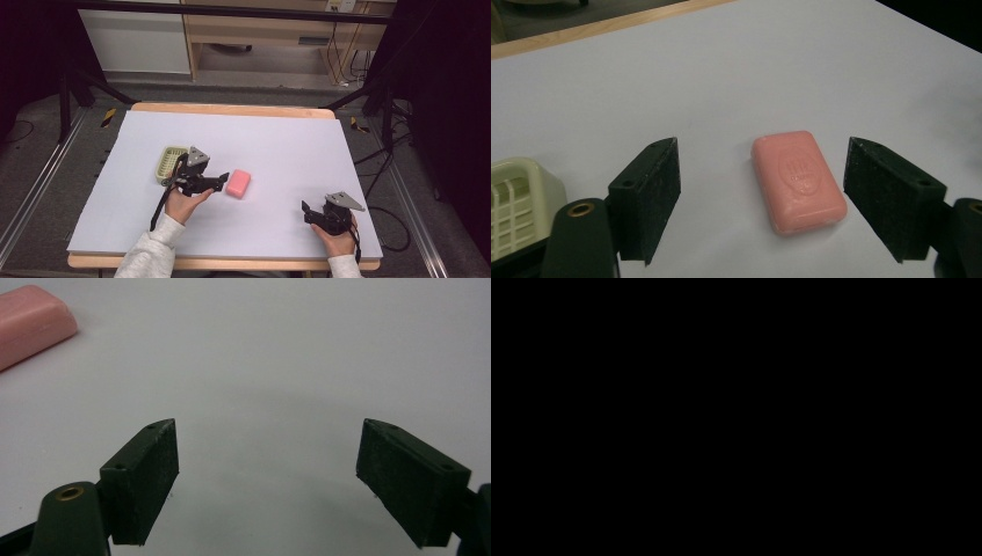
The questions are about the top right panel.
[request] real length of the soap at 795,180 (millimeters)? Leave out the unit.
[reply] 75
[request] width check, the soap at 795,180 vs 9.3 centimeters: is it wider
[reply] Nope.
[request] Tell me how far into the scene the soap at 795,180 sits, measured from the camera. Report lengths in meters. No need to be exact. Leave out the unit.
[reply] 0.18
